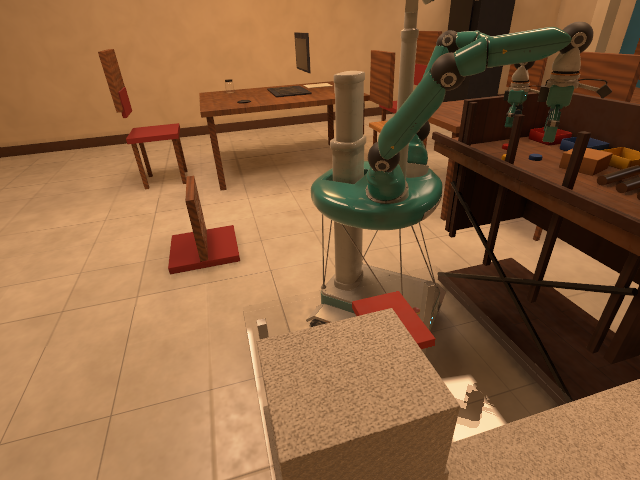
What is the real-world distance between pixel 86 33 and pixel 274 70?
2.338 meters

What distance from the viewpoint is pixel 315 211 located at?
10.051 feet

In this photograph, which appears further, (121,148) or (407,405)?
(121,148)

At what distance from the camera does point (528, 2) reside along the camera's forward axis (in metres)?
5.861

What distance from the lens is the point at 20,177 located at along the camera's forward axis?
13.513ft

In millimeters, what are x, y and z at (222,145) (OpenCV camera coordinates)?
(-1290, -1250, 4880)

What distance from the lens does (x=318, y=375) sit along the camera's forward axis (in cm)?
57.5

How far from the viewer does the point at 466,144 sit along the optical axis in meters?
1.649

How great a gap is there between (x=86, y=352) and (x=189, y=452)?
2.751 ft

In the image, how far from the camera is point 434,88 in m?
1.002

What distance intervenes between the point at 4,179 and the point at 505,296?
198.77 inches

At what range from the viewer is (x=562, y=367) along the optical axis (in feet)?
5.012

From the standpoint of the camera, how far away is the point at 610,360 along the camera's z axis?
118.1 centimetres

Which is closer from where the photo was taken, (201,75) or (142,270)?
(142,270)

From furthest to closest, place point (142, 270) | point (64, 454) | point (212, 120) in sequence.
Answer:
point (212, 120), point (142, 270), point (64, 454)

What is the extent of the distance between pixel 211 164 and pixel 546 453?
4082mm

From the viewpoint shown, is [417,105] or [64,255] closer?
[417,105]

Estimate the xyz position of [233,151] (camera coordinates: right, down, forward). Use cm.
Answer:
(-108.5, -111.0, 462.6)

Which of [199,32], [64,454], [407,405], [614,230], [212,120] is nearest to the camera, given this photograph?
[407,405]

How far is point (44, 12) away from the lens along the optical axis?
430.6cm

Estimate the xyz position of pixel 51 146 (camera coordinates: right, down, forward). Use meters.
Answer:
(-3.588, -1.249, 4.929)

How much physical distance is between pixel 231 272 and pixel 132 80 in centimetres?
391.4

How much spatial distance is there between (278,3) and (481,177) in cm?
440.6
